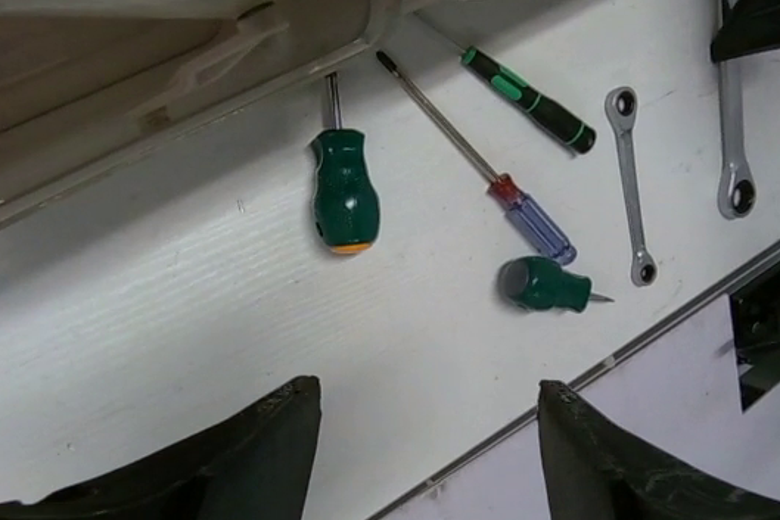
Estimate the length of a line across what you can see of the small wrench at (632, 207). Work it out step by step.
Real size ≈ 13.9 cm
Endpoints: (619, 87), (642, 286)
Size in pixels = √((642 - 619)² + (286 - 87)²) = 200 px
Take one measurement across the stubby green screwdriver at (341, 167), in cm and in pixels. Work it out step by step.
Real size ≈ 9.4 cm
Endpoints: (332, 74), (350, 254)
Size in pixels = √((350 - 332)² + (254 - 74)²) = 181 px
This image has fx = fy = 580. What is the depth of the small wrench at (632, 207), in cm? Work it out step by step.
Distance = focal length × real size / size in pixels = 580 × 13.9 / 200 = 40.3 cm
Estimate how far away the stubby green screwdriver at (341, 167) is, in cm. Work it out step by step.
Distance = focal length × real size / size in pixels = 580 × 9.4 / 181 = 30.1 cm
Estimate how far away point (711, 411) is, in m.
0.498
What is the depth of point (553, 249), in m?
0.373
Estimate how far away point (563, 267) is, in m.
0.394
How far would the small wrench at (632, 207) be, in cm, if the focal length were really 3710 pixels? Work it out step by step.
Distance = focal length × real size / size in pixels = 3710 × 13.9 / 200 = 257.8 cm
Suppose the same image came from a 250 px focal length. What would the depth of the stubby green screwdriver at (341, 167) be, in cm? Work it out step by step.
Distance = focal length × real size / size in pixels = 250 × 9.4 / 181 = 13.0 cm
